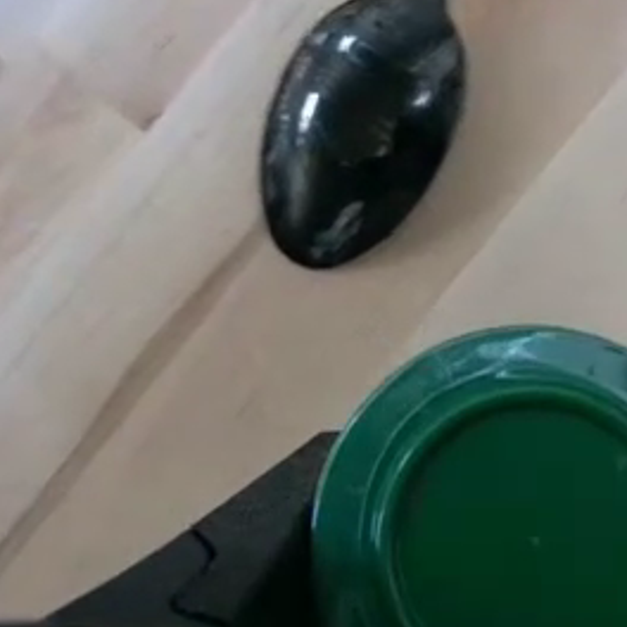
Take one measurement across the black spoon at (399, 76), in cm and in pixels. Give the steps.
Physical size ≈ 4.1 cm
Opposite edges: (301, 40), (464, 101)
Size in the image = √((464 − 301)² + (101 − 40)²) = 174 px
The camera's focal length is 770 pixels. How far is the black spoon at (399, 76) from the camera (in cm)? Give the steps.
Depth = focal length × physical size ÷ size in the image = 770 × 4.1 ÷ 174 = 18.1 cm
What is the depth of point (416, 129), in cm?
17.7
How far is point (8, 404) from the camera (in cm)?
19.5
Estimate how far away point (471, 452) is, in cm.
7.6
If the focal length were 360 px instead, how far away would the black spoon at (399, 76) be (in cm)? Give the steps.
Depth = focal length × physical size ÷ size in the image = 360 × 4.1 ÷ 174 = 8.5 cm
